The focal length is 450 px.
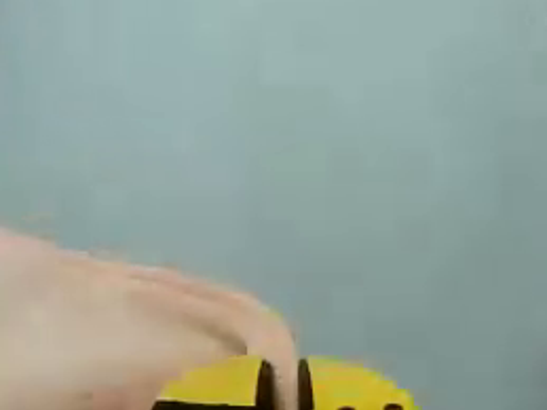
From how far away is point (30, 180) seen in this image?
861 millimetres

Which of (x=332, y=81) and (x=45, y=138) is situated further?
(x=45, y=138)

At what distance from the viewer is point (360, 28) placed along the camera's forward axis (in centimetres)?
65.4

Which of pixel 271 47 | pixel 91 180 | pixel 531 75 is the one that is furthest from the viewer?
pixel 91 180

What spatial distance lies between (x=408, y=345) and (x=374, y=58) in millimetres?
444

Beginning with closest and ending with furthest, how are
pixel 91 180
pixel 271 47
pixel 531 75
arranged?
pixel 531 75 < pixel 271 47 < pixel 91 180

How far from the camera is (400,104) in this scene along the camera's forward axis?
0.636m

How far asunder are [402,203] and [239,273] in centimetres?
27.7

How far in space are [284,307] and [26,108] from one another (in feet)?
2.288

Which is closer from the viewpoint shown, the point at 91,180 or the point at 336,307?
the point at 336,307

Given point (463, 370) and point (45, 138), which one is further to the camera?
point (45, 138)

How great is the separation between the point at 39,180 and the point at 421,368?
80.8cm

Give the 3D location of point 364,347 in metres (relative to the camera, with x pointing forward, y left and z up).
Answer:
(0.655, -0.136, -0.222)

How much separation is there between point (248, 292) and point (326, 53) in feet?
1.312

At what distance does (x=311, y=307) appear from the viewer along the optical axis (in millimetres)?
679

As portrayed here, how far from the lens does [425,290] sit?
62.6cm

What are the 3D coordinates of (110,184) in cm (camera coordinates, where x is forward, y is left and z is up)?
(79.0, 30.1, 3.2)

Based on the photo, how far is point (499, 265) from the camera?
59.1 centimetres

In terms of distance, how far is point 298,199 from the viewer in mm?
683

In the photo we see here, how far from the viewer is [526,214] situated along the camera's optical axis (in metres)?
0.578

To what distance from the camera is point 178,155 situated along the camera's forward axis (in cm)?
74.6

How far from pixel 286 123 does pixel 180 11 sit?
0.302 meters

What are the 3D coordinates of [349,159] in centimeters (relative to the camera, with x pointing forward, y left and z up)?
(66.0, -11.4, 6.7)
